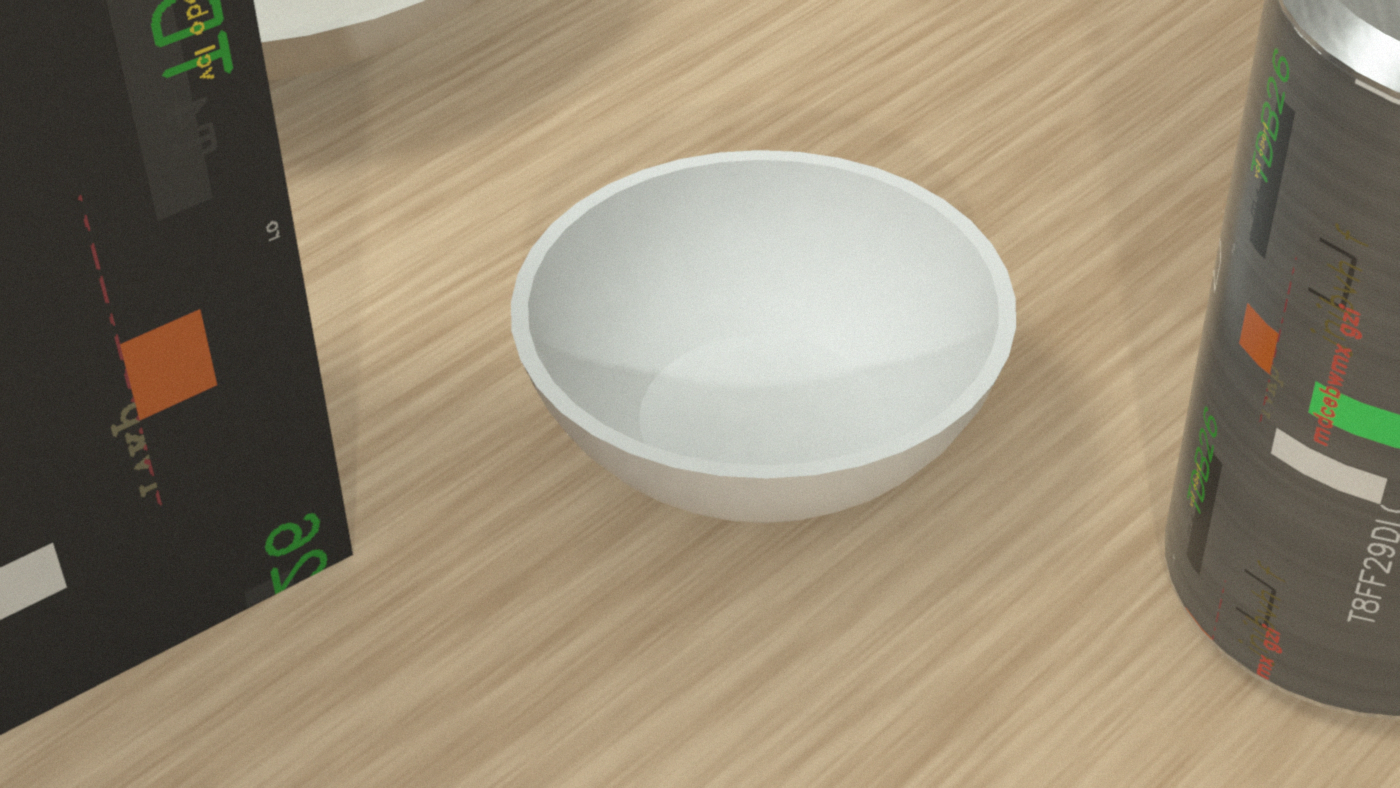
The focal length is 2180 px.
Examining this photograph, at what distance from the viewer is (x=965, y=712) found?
1.155ft

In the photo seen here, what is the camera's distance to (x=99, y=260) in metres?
0.311

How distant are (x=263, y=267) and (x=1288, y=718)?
0.177 meters

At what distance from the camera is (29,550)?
333 millimetres

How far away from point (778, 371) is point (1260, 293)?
0.116 meters

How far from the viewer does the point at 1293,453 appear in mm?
319

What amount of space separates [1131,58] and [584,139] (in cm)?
12.5

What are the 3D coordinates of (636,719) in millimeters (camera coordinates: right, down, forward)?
(-10, 53, 352)

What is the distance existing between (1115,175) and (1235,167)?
13.9 centimetres

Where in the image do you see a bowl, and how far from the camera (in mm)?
[763,331], 415 mm

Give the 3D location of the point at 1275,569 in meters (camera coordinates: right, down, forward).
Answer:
(0.089, 0.027, 0.335)

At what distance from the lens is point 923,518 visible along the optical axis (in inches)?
15.13

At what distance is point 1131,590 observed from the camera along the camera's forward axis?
0.371 m

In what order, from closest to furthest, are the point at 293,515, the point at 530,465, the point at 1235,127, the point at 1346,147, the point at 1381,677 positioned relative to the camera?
the point at 1346,147, the point at 1381,677, the point at 293,515, the point at 530,465, the point at 1235,127

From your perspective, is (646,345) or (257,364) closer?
(257,364)

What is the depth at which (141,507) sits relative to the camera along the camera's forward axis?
1.122 feet

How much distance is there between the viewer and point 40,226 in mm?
301

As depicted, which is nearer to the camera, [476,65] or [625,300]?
[625,300]
